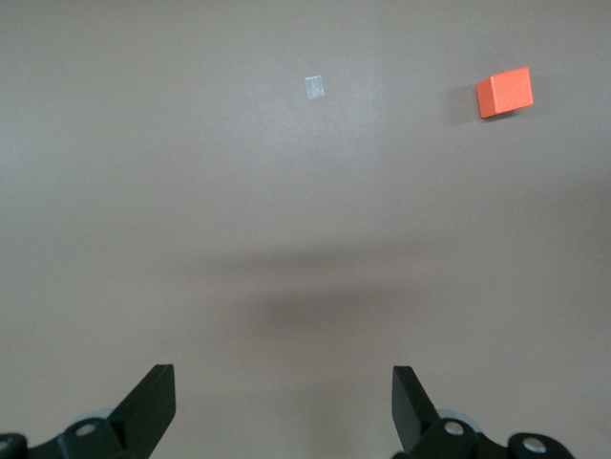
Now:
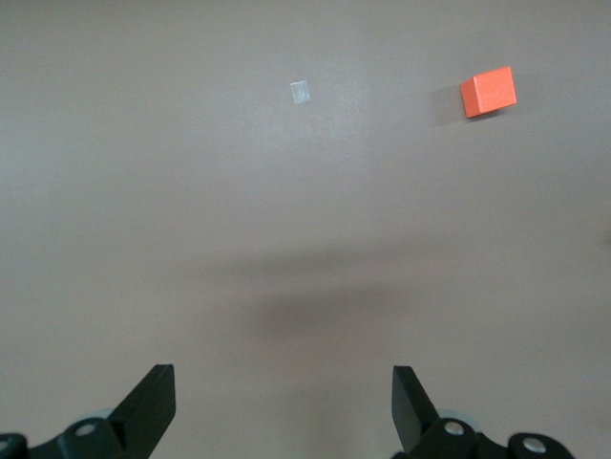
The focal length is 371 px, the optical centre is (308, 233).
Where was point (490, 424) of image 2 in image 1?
[490, 424]
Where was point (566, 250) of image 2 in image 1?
[576, 253]
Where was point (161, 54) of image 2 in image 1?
[175, 44]
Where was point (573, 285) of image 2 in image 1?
[582, 289]
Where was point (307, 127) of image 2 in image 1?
[321, 123]
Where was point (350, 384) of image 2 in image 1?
[355, 383]
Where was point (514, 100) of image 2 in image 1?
[530, 102]
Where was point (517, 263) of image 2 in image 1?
[527, 265]
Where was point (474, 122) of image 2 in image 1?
[489, 123]
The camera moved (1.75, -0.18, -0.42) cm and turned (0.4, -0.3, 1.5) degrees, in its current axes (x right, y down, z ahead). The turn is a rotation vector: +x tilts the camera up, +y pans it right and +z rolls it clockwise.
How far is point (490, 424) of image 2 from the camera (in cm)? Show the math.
Same point in image 1: (490, 424)
Lens distortion: small
With the camera's turn undone = (490, 424) rotated by (-0.4, 0.3, -1.5) degrees = (498, 423)
Disparity in x = 498 - 490 = 8 px, too small to triangulate
Depth: about 61.6 cm
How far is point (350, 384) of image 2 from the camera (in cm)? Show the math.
Same point in image 1: (355, 383)
Lens distortion: small
With the camera's turn undone = (355, 383) rotated by (-0.4, 0.3, -1.5) degrees = (361, 385)
Disparity in x = 361 - 350 = 11 px
Pixels from centre = 361 - 308 = 53 px
Depth = (focal length * move right - pixels from centre * move ahead) / disparity = (371 * 1.75 - 53 * (-0.42)) / 11 = (649.25 - (-22.26)) / 11 = 671.51 / 11 = 61.0 cm
